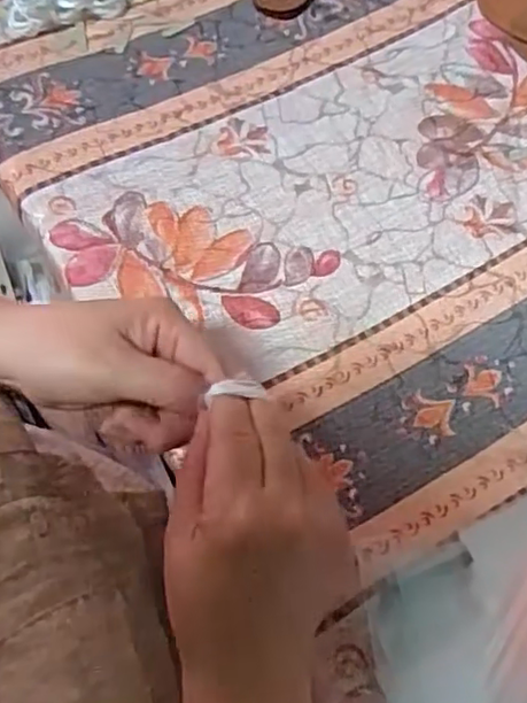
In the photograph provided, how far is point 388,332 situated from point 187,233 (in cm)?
14.1

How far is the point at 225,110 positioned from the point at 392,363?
21.4 centimetres

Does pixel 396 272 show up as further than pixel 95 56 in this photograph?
No

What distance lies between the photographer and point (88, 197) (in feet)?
1.451

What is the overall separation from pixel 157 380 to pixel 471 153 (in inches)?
11.31

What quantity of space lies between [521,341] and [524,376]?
0.89 inches

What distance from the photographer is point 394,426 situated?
39.5 cm

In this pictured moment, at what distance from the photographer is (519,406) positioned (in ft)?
1.308

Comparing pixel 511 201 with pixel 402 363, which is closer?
pixel 402 363

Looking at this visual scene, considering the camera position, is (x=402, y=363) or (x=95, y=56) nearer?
(x=402, y=363)

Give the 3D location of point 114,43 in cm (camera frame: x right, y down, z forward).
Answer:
(-10.7, -22.4, 49.4)

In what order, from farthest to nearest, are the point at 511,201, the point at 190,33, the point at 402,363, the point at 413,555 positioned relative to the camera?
the point at 190,33
the point at 511,201
the point at 402,363
the point at 413,555

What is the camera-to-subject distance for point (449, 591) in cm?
34.7

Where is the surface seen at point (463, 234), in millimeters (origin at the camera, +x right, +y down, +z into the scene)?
(131, -77, 446)

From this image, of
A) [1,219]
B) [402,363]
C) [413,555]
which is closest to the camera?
[413,555]

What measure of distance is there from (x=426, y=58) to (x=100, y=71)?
236 mm

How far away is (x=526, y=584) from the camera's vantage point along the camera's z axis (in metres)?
0.339

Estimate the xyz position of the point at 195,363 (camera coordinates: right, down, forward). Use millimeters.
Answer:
(-33, 5, 339)

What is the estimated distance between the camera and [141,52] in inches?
18.96

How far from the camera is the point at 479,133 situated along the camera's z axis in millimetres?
475

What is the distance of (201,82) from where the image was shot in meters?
0.485

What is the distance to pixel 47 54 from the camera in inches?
19.03

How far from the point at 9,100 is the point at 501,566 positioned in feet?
1.365
